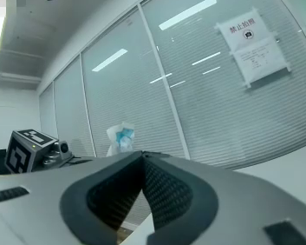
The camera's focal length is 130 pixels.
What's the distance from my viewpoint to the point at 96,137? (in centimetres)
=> Approx. 149.2 cm
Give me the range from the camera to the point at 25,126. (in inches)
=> Approx. 92.0 in
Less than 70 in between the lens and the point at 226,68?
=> Yes
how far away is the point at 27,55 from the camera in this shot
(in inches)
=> Approx. 77.2 in
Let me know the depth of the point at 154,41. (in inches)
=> Approx. 38.5 in
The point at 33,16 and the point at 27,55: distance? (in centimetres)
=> Approx. 96.9 cm
